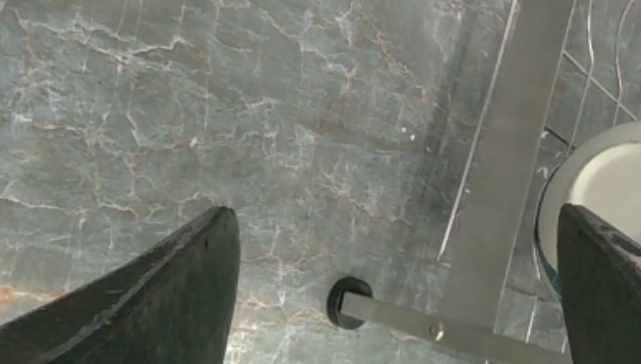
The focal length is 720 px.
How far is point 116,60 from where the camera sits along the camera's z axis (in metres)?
0.258

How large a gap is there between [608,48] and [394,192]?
228 millimetres

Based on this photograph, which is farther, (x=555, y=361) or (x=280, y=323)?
(x=280, y=323)

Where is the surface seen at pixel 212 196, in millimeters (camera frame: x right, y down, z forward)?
(-41, 5, 288)

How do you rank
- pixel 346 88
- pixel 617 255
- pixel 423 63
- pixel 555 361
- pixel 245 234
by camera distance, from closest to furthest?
pixel 617 255 → pixel 555 361 → pixel 245 234 → pixel 346 88 → pixel 423 63

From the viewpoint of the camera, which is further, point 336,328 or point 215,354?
point 336,328

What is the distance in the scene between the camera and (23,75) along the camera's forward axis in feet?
0.785

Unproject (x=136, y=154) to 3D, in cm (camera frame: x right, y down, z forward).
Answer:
(-6.5, -1.0, 26.6)

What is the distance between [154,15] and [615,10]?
13.60 inches

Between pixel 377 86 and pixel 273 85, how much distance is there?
0.060m

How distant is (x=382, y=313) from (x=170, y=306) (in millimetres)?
225

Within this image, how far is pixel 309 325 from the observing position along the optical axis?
327 millimetres

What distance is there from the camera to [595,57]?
46.2cm

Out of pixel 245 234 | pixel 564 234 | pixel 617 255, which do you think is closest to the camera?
pixel 617 255

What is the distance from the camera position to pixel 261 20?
0.293 meters

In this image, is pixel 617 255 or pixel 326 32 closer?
pixel 617 255

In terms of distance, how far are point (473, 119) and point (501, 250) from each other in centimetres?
12.0

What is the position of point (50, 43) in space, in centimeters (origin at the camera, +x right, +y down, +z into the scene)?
(-8.8, -4.6, 24.3)

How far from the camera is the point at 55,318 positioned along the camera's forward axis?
0.094 m

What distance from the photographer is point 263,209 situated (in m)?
0.304

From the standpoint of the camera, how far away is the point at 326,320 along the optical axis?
13.07 inches

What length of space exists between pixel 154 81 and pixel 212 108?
26 mm

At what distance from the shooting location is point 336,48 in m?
0.319
